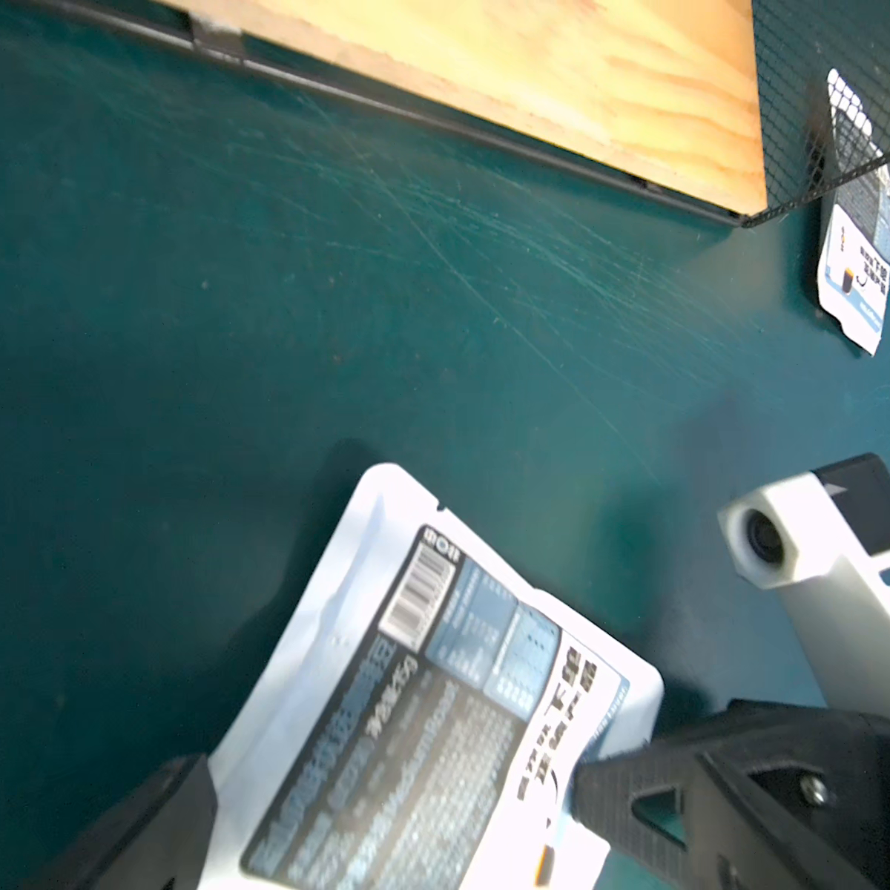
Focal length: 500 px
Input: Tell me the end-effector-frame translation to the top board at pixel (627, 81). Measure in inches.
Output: right: 2.3, up: 4.7, forward: 5.3
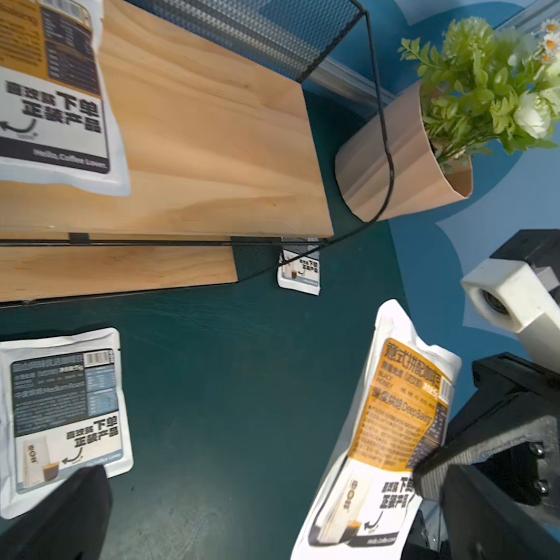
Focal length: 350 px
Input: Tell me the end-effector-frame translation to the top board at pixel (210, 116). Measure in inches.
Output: left: 1.9, up: 2.5, forward: 8.2
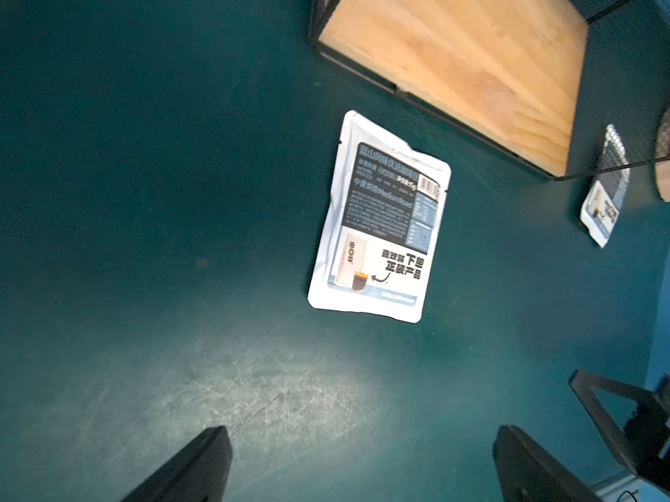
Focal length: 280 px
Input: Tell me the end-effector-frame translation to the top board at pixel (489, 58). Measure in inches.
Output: right: 4.1, up: 5.0, forward: 8.5
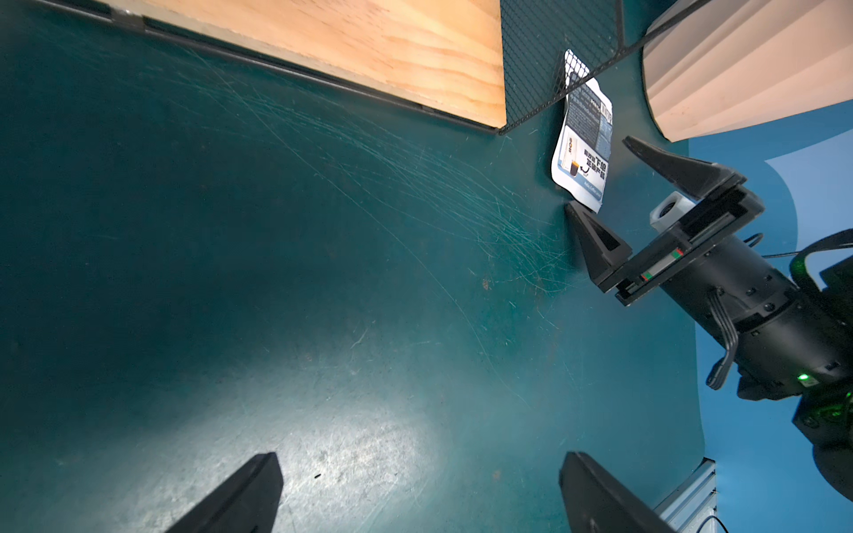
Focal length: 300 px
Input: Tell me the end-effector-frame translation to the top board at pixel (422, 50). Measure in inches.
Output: left: 0.0, up: 4.9, forward: 6.5
